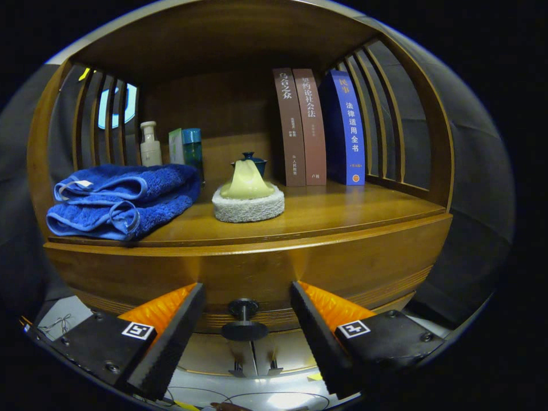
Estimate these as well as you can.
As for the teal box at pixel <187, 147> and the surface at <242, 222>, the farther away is the teal box at pixel <187, 147>.
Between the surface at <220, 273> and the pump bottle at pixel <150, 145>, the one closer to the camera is the surface at <220, 273>.
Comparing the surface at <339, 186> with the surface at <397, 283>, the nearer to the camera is the surface at <397, 283>.
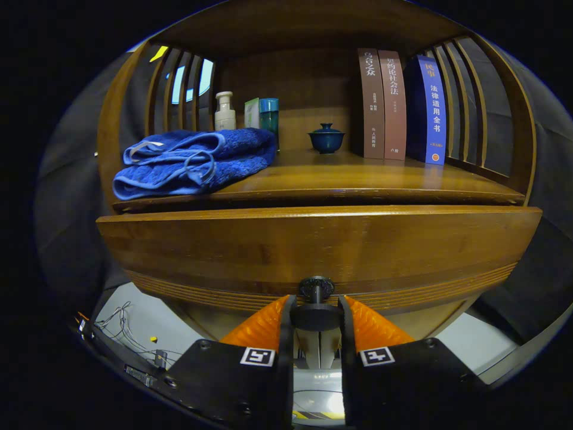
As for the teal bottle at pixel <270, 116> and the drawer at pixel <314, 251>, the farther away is the teal bottle.
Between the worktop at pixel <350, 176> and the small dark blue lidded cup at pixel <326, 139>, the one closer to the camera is the worktop.
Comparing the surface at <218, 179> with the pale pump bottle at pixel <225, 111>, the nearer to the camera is the surface at <218, 179>.
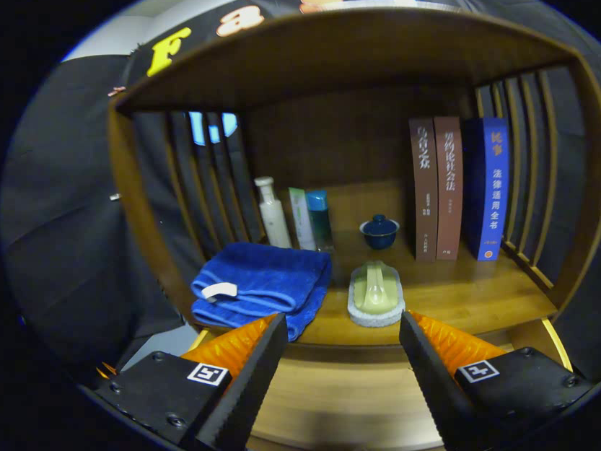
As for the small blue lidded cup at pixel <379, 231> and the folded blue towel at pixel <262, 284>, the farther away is the small blue lidded cup.
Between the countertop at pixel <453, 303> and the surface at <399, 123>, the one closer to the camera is the countertop at pixel <453, 303>.
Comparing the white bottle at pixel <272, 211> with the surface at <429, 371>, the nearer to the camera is the surface at <429, 371>.
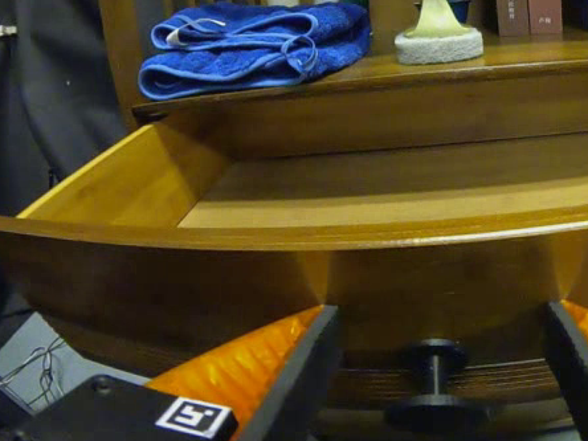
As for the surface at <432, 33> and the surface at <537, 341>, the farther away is the surface at <432, 33>.
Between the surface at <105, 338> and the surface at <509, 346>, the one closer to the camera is the surface at <509, 346>.
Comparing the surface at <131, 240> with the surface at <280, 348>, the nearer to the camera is the surface at <280, 348>.
